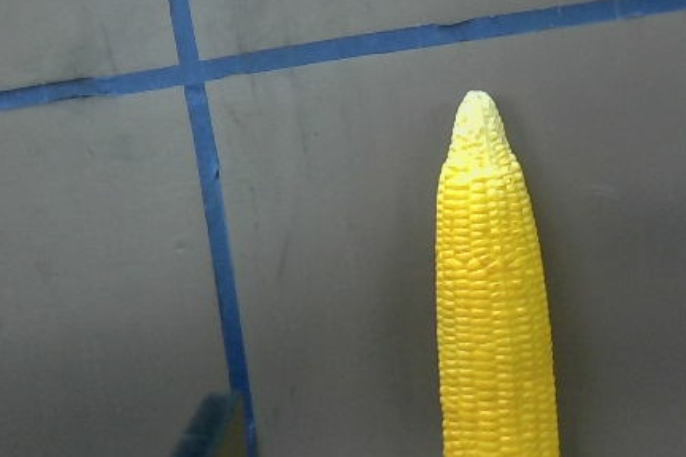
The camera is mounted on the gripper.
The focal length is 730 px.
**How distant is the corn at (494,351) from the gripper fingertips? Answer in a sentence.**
From the end effector fingertips to the corn at (494,351) it is 14.8 cm.

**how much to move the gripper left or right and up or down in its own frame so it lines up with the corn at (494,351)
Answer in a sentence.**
The in-plane displacement from the gripper axis to the corn at (494,351) amounts to 2.4 cm right and 4.3 cm down.

